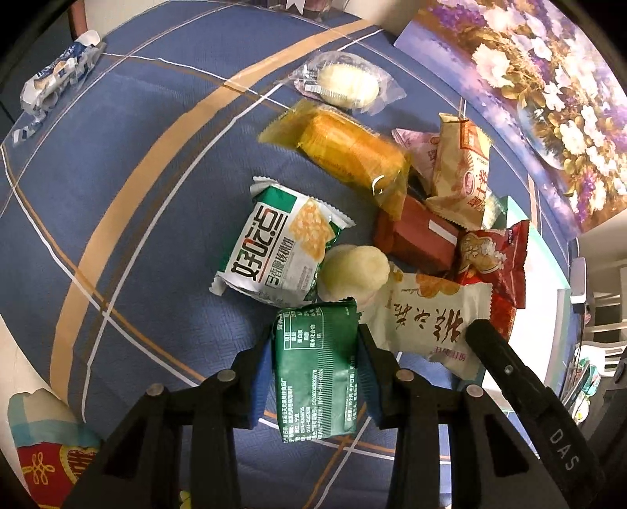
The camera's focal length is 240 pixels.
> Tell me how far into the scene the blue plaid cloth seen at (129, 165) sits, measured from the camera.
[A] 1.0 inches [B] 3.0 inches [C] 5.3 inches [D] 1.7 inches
C
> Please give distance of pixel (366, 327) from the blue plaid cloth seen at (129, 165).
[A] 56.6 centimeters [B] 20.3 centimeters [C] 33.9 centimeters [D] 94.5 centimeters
B
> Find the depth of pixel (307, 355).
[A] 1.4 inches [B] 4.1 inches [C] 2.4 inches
B
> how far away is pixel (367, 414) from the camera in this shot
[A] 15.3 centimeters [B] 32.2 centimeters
A
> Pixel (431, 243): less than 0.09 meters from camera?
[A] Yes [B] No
B
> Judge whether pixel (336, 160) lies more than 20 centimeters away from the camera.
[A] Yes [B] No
B
